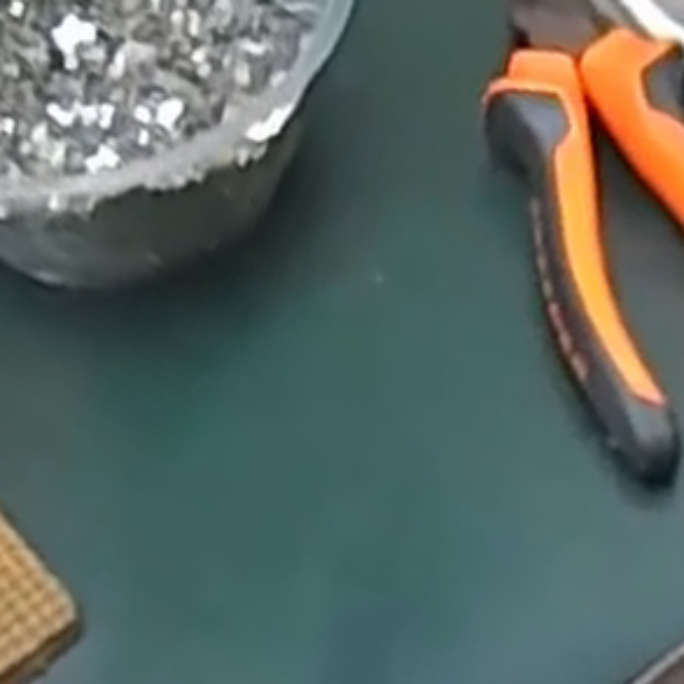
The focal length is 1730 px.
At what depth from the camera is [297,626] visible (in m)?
0.38

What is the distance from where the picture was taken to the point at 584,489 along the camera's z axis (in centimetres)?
40.1

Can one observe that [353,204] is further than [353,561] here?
Yes

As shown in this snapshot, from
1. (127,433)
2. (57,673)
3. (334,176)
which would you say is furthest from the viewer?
(334,176)

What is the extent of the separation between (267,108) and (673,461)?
12.7 centimetres

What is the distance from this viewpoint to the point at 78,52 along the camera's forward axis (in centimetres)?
46.3

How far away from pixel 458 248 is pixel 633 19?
3.16 inches

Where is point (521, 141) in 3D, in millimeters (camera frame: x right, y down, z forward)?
(45, -50, 435)

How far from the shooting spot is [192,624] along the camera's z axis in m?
0.39

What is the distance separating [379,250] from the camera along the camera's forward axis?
44.7 cm

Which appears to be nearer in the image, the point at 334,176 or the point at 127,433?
the point at 127,433

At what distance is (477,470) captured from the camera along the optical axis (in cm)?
40.6

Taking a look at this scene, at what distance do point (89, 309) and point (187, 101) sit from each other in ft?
0.19

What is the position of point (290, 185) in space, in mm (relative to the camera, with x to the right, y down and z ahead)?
(-14, -42, 465)

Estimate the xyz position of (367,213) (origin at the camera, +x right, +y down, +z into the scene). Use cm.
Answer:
(0.7, -3.3, 45.4)

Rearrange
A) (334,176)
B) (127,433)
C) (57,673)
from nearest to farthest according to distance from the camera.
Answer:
(57,673) < (127,433) < (334,176)

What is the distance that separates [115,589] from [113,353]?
0.241ft

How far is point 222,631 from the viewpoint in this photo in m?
0.38

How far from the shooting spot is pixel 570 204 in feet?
1.39

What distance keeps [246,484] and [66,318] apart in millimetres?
71

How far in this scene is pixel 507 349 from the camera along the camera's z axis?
424mm

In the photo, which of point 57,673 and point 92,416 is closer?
point 57,673

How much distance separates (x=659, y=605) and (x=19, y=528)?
0.15 meters
